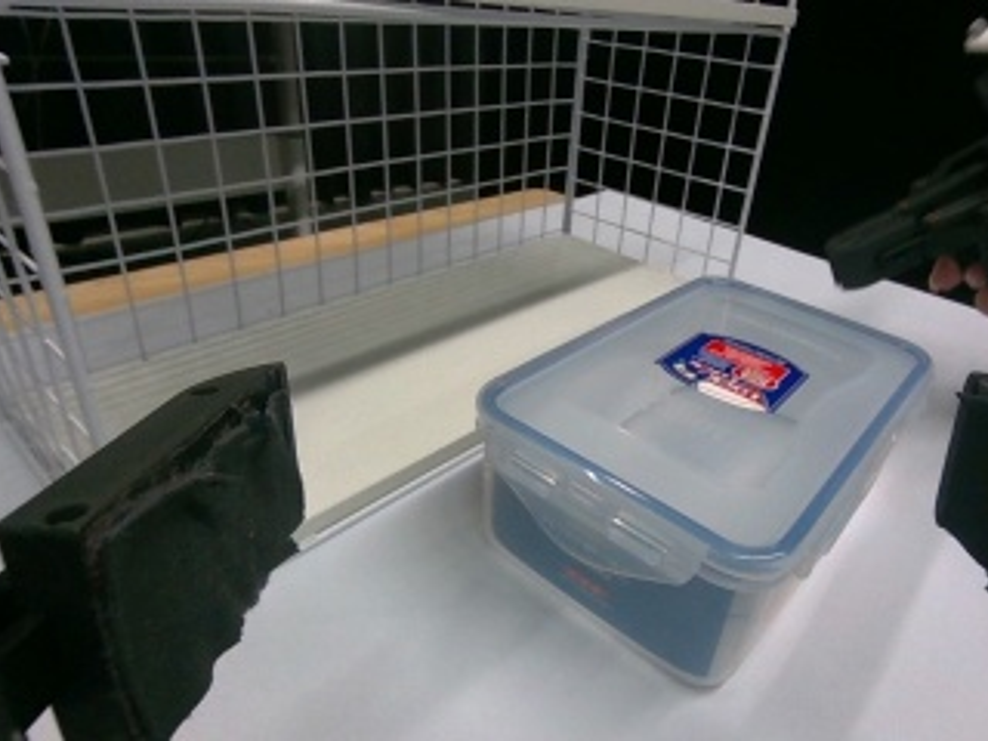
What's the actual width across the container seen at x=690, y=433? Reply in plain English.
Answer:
Around 123 mm across.
